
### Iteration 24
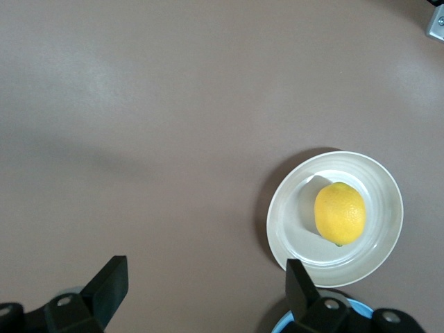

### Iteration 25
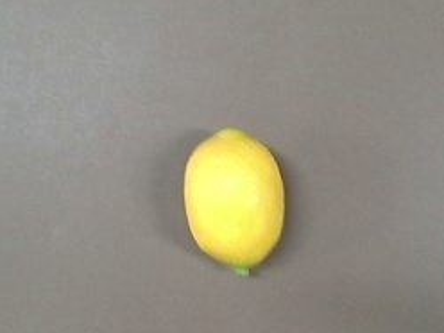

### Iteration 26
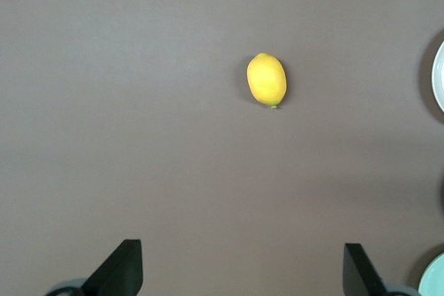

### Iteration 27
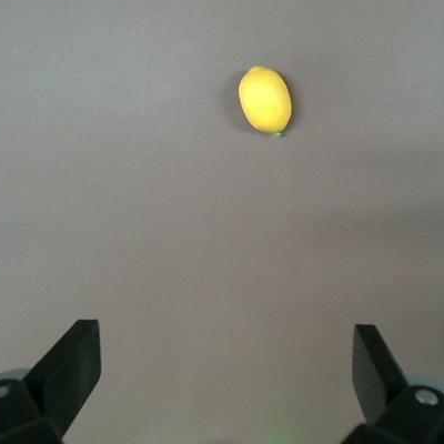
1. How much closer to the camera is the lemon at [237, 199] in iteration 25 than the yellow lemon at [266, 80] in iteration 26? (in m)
0.134 m
